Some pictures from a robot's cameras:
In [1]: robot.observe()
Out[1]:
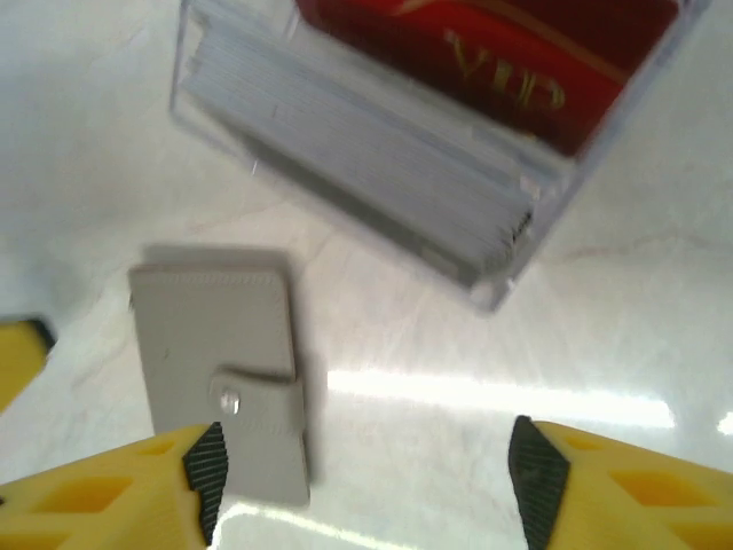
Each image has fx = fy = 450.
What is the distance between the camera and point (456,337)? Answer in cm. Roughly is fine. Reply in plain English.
15 centimeters.
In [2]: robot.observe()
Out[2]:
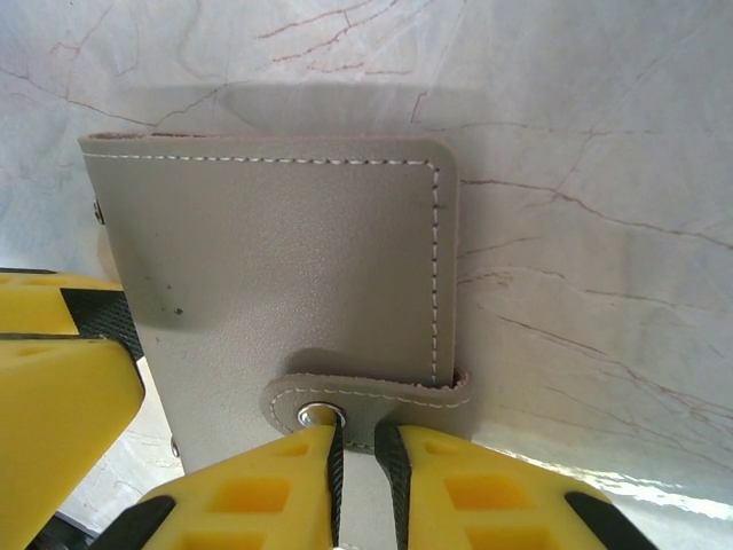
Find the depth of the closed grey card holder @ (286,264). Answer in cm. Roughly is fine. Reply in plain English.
Around 8 centimeters.
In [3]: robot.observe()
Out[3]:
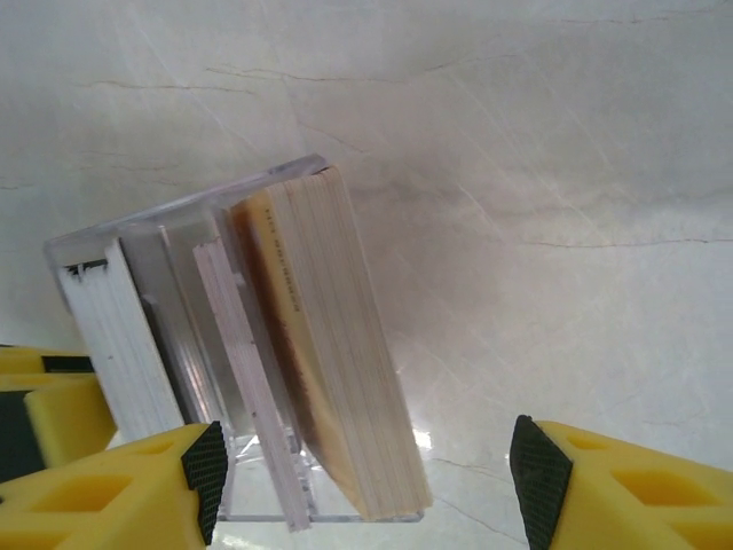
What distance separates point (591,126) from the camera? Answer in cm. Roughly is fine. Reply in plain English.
It's roughly 16 centimeters from the lens.
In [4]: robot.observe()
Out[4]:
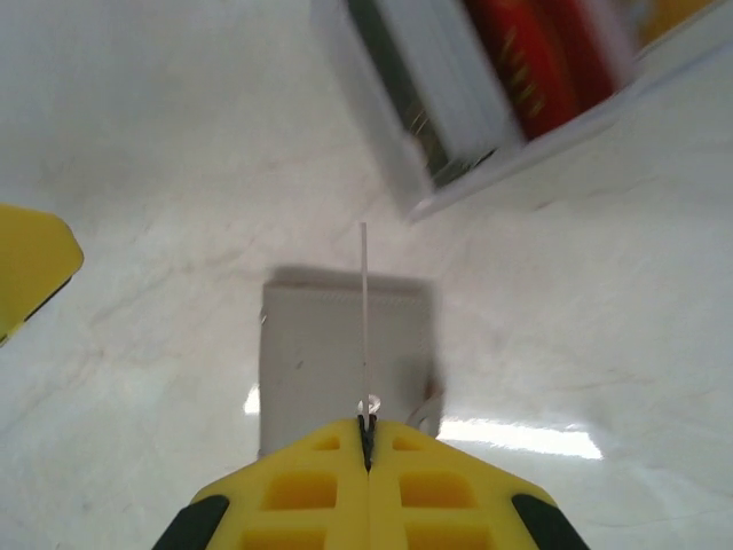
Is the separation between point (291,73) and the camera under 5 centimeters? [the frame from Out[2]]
no
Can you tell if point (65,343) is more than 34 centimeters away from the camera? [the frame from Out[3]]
no
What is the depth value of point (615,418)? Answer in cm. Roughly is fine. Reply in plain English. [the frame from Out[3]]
It's roughly 18 centimeters from the lens.
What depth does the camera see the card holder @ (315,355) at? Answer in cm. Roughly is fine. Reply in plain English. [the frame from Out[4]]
21 centimeters.
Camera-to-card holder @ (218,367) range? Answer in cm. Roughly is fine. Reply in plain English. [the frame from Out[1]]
Close to 20 centimeters.
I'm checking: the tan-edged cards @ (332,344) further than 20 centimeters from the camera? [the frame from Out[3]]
no
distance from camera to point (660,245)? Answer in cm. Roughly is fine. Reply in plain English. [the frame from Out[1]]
12 centimeters, roughly.
